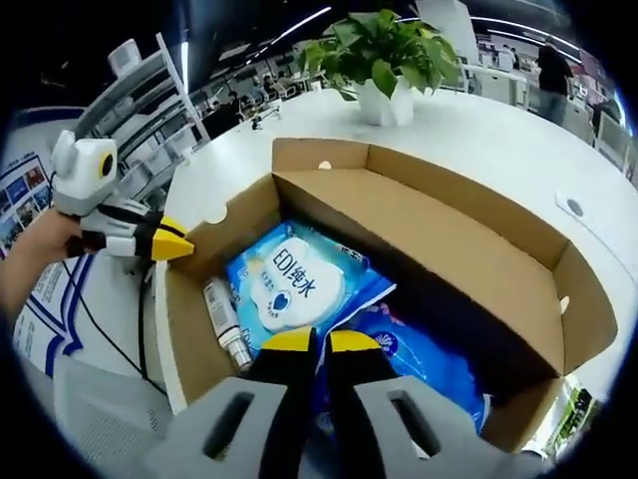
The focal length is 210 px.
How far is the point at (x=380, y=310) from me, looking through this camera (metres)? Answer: Its depth is about 0.127 metres.
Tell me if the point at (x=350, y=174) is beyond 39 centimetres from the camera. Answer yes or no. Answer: no
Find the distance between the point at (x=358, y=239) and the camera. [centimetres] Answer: It's roughly 13.9 centimetres from the lens.
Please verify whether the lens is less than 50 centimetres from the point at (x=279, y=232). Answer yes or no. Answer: yes
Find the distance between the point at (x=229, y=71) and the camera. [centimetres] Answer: Somewhere near 417.9 centimetres.
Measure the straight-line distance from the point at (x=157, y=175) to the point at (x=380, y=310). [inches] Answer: I'd say 91.2 inches.
